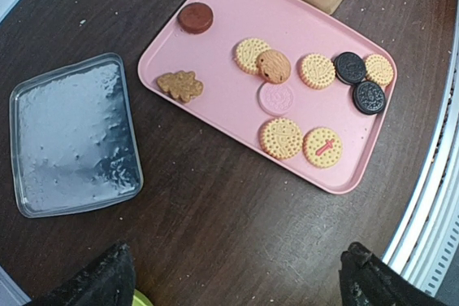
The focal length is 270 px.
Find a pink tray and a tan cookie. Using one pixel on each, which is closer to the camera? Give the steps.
Pink tray: at (249, 8), depth ≈ 36.1 cm
Tan cookie: at (181, 85), depth ≈ 31.4 cm
Depths: 31.4 < 36.1
Closer to the camera: tan cookie
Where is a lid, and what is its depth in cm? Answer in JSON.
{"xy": [75, 157], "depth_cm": 29.5}
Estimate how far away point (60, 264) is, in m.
0.260
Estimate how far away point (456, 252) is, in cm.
28.4
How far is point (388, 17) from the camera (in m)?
0.383
